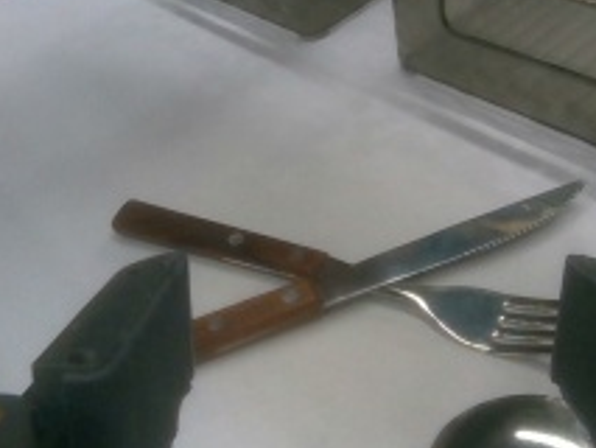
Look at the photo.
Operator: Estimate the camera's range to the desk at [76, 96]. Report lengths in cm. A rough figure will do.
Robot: 36 cm
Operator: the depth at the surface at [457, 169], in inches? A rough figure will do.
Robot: 10 in
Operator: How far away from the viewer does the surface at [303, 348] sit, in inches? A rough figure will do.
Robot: 8 in
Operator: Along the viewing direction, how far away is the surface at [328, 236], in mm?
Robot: 244 mm
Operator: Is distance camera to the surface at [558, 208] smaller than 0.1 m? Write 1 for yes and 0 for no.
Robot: 0
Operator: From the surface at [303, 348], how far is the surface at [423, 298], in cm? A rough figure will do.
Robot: 5 cm
